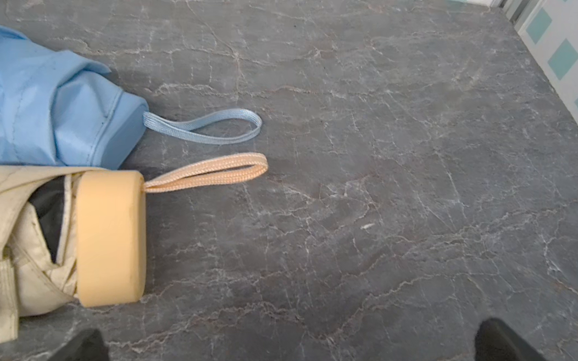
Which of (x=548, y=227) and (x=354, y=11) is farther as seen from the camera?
(x=354, y=11)

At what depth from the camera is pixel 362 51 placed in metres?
0.32

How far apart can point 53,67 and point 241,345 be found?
0.16 meters

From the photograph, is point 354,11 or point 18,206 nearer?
point 18,206

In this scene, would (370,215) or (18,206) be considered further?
(370,215)

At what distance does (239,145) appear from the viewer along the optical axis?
9.29 inches

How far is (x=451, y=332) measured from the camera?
0.19m

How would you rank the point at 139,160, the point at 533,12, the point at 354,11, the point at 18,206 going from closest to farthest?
the point at 18,206, the point at 139,160, the point at 354,11, the point at 533,12

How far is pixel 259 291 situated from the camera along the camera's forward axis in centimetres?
18.7

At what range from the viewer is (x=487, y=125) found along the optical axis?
0.30m

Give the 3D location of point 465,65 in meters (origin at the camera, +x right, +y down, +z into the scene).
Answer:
(0.167, -0.103, 0.344)

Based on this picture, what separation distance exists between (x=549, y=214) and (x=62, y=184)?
291 mm

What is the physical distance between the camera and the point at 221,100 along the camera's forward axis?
258 millimetres

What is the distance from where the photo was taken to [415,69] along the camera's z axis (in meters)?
0.32

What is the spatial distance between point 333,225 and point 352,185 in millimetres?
32

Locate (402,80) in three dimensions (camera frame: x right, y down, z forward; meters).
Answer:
(0.097, -0.081, 0.310)

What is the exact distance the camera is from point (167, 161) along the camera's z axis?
219 mm

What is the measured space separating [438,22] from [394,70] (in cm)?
11.5

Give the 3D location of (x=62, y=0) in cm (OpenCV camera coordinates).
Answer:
(-18.9, -14.1, 29.5)

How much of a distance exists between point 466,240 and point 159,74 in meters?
0.23

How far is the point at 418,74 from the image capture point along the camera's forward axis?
1.049 feet

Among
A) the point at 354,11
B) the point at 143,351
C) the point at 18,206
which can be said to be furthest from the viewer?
the point at 354,11

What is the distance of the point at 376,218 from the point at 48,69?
0.20m
